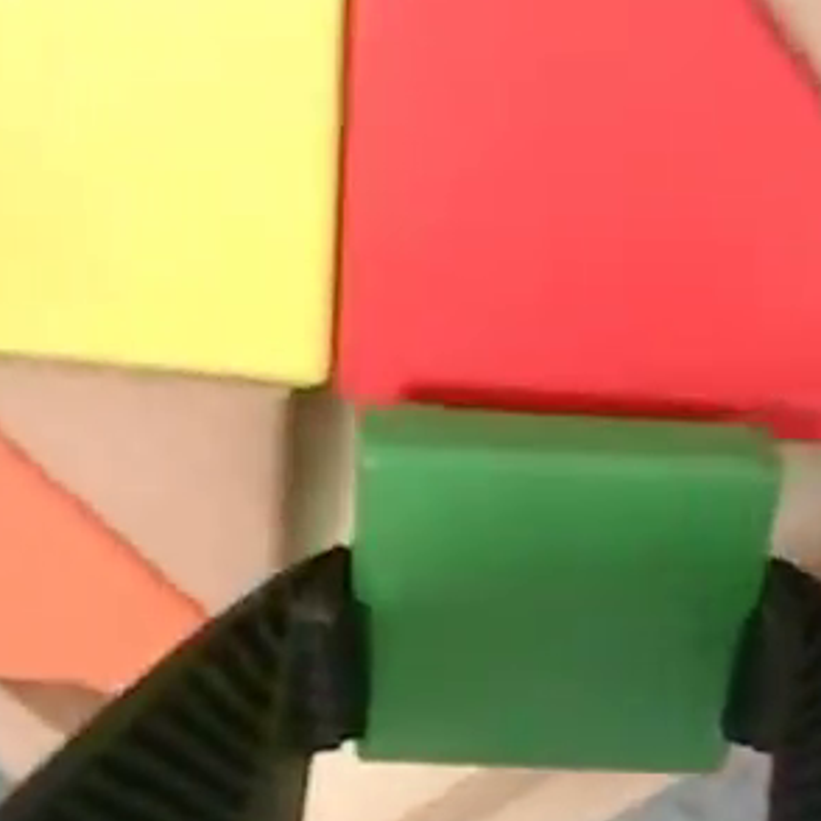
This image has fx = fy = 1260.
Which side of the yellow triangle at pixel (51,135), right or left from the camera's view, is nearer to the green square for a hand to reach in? right
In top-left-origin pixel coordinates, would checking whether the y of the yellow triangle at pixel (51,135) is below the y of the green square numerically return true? yes
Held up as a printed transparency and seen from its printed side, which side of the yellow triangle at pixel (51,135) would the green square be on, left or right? right
